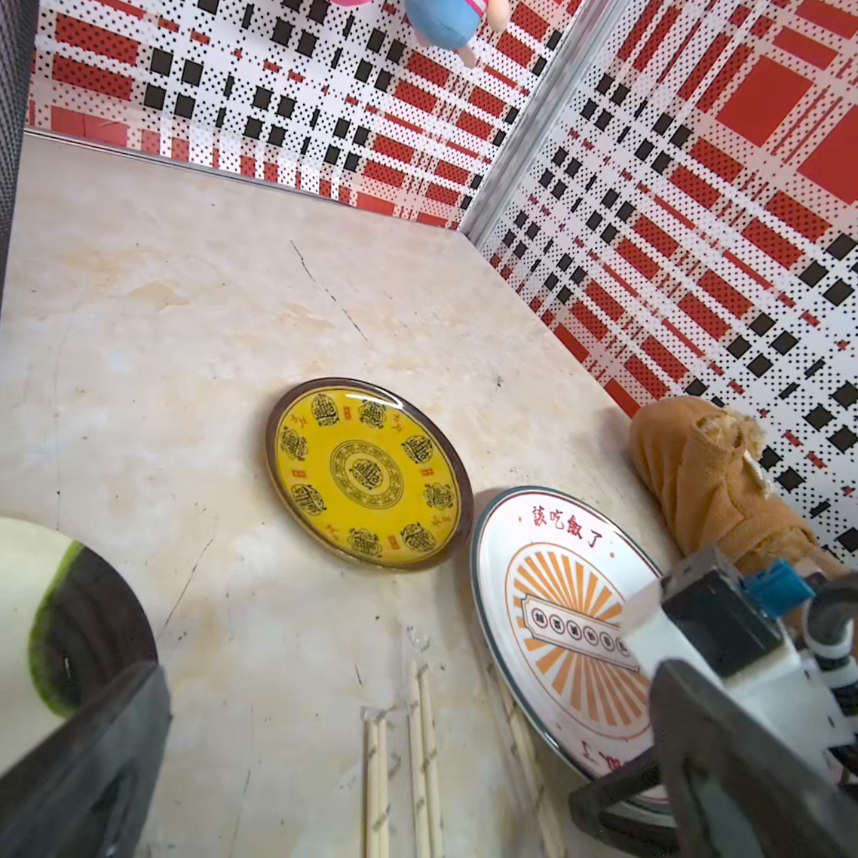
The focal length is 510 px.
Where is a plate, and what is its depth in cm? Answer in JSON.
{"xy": [370, 479], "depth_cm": 34.7}
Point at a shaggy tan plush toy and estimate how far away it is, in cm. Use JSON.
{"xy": [692, 445], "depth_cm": 44.9}
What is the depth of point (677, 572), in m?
0.203
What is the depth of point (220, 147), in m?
0.590
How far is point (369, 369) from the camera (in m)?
0.442
